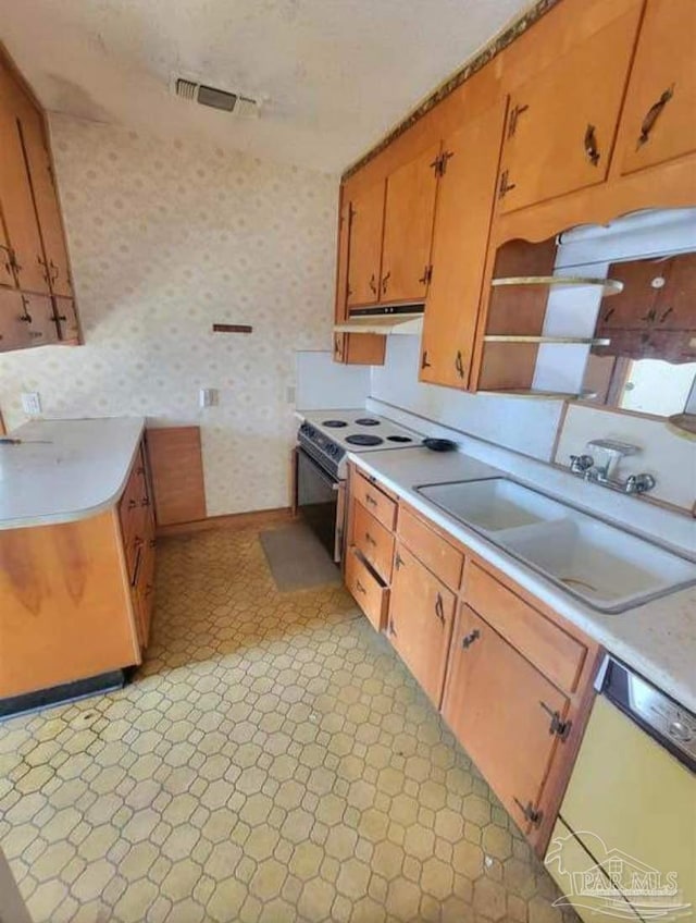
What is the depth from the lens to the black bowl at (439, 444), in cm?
220.7
